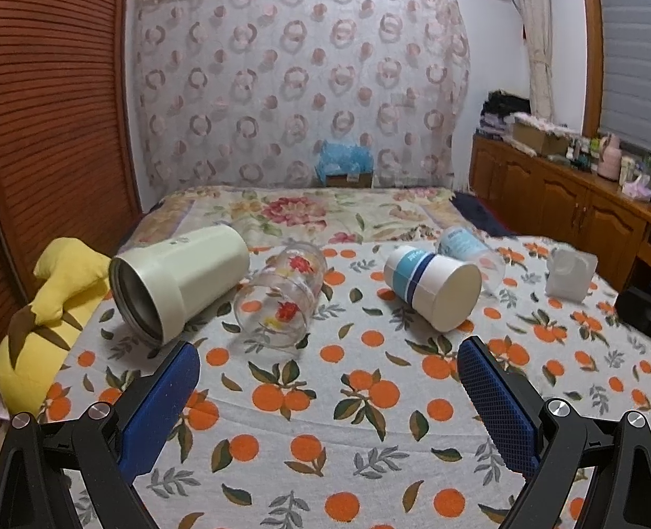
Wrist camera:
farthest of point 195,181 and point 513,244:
point 195,181
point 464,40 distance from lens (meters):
1.69
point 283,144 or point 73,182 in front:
point 73,182
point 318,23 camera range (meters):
1.65
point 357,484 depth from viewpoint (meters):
0.17
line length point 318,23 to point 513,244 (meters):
1.96
